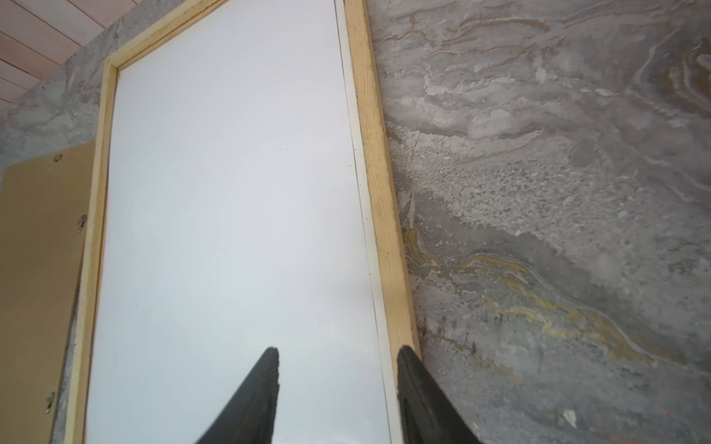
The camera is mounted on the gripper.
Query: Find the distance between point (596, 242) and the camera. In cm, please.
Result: 13.9 centimeters
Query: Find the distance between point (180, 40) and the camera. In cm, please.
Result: 25.6 centimeters
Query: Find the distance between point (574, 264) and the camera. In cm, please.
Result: 14.0 centimeters
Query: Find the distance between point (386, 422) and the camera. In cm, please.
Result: 15.1 centimeters
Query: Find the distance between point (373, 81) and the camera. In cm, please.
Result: 17.2 centimeters
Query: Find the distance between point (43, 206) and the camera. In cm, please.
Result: 33.8 centimeters
